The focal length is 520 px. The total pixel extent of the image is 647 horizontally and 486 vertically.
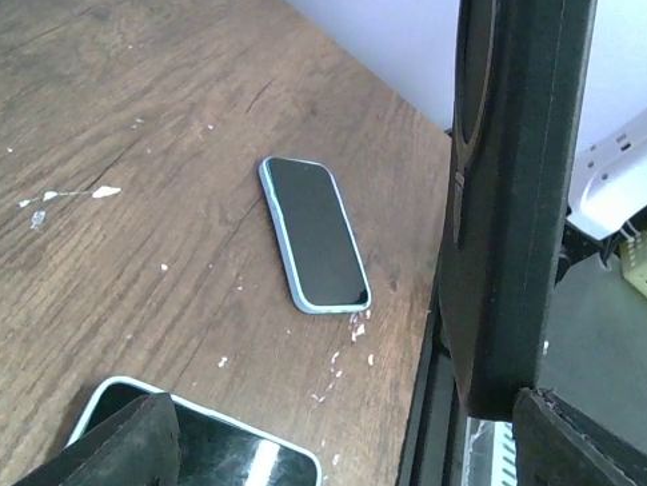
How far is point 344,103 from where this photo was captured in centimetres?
61.5

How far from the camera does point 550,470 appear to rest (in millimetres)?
78

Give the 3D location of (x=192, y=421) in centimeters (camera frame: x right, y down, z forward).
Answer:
(-7.7, 10.5, 31.3)

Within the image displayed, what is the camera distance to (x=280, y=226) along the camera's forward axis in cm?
43.8

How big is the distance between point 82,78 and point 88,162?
0.09 m

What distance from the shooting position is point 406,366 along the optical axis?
1.479 feet

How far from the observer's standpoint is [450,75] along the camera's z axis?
0.73 metres

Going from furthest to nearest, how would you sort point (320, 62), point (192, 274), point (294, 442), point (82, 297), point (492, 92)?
1. point (320, 62)
2. point (192, 274)
3. point (294, 442)
4. point (82, 297)
5. point (492, 92)

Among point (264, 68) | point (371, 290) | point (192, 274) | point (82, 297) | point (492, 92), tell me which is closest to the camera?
point (492, 92)

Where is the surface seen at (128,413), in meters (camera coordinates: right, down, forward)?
(-0.030, 0.027, 0.083)

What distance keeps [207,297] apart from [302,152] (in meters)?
0.20

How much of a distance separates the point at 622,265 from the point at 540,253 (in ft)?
2.75

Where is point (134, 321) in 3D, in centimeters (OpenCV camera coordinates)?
(-12.2, 5.0, 34.1)

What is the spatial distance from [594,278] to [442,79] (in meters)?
0.36

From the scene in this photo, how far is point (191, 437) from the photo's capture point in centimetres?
30.9

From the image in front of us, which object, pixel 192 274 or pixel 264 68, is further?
pixel 264 68

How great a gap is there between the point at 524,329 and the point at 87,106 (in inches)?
15.94

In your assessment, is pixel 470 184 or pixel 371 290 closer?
pixel 470 184

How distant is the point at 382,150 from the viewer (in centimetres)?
60.6

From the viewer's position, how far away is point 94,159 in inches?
15.23

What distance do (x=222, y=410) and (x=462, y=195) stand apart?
274 millimetres

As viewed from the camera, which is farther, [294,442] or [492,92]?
[294,442]

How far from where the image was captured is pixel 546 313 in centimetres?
8.8
